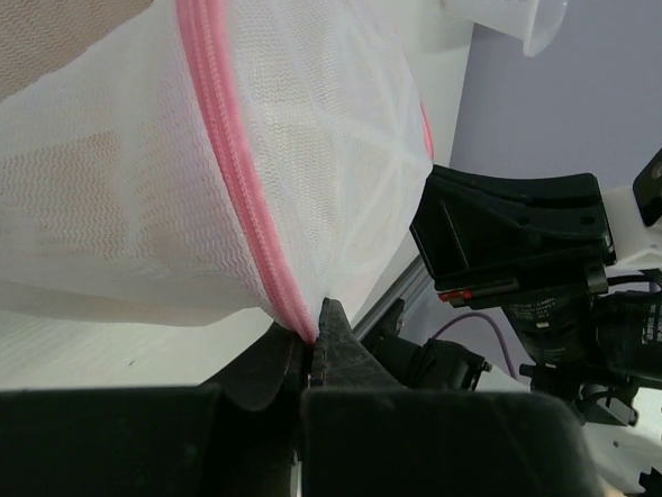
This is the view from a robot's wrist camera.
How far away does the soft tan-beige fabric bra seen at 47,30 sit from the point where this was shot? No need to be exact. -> 160 millimetres.
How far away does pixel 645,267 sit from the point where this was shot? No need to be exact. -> 244 millimetres.
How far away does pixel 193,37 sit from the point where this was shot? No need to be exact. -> 100 millimetres.
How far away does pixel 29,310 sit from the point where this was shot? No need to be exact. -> 180 millimetres.
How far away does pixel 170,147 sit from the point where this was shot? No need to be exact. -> 103 millimetres.
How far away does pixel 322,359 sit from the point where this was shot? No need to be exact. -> 89 millimetres.
